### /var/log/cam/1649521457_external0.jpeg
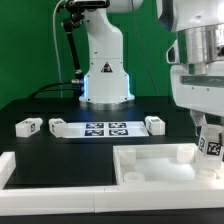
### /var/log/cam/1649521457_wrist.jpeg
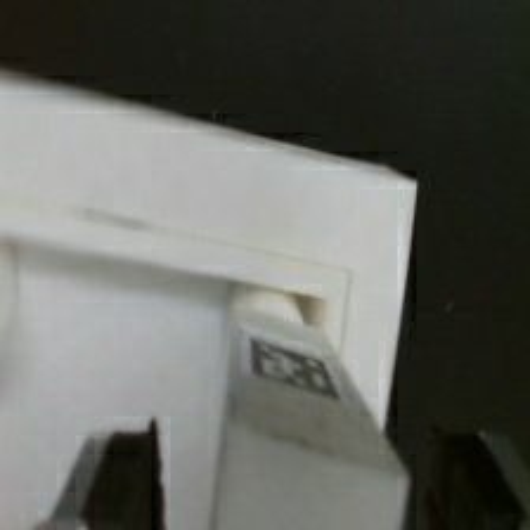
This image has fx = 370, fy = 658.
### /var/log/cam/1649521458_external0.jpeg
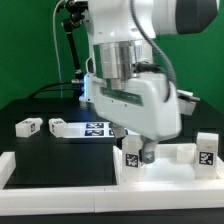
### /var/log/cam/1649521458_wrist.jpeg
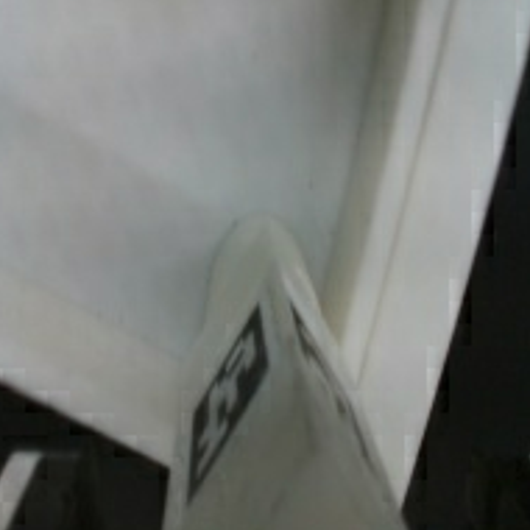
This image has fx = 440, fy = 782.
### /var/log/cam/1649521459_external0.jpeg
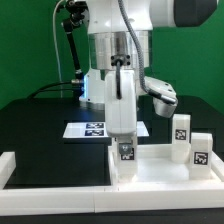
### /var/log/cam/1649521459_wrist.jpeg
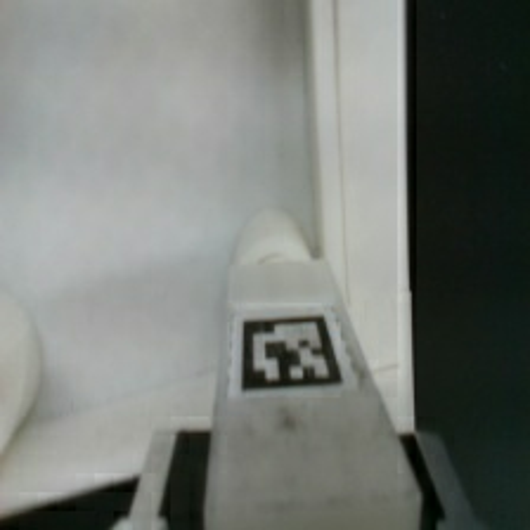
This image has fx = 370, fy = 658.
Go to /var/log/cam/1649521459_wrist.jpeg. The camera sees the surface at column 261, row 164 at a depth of 15.7 centimeters.
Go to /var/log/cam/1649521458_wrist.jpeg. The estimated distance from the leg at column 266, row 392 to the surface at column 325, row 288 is 7.4 centimeters.
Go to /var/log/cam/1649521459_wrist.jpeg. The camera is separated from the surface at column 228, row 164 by 15.7 centimeters.
